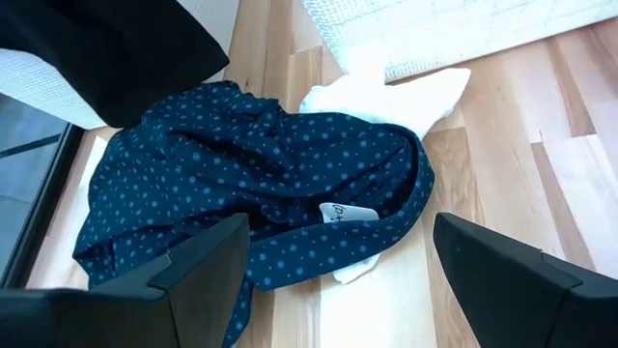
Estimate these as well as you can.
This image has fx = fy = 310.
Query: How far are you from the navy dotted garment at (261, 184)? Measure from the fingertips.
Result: About 129 millimeters.
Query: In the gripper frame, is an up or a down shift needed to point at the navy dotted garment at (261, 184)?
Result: Down.
